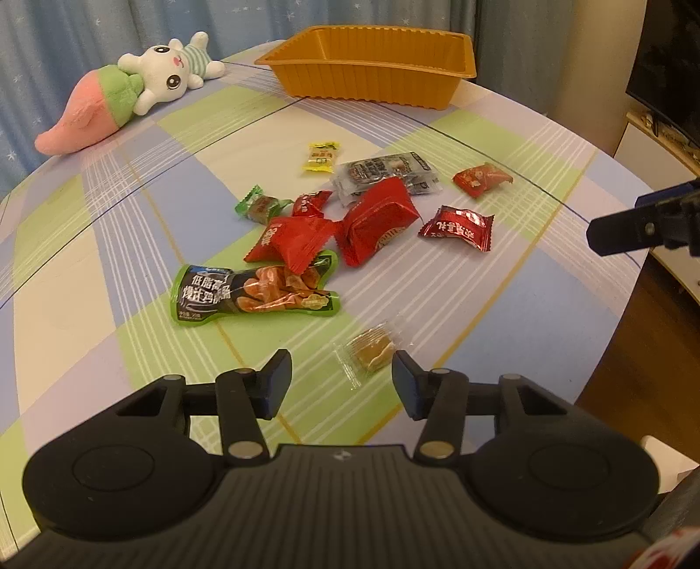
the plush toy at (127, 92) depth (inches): 15.3
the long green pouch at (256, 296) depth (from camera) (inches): 7.7
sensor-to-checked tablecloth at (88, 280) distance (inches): 9.6
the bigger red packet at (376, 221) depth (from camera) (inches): 8.4
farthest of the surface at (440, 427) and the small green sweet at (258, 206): small green sweet at (258, 206)
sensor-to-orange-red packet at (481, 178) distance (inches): 9.8
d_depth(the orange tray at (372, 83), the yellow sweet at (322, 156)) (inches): 2.1
